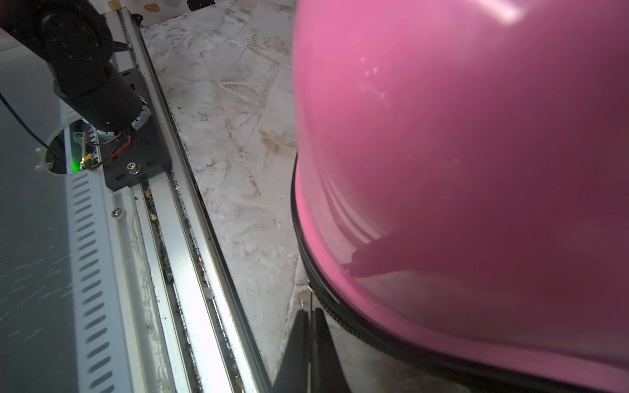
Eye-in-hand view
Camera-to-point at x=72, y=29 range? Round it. Close to 20 cm.
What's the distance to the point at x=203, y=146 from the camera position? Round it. Maybe 29 cm.
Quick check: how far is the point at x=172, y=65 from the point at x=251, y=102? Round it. My estimate is 17 cm.
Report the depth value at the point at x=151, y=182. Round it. 27 cm from the camera.
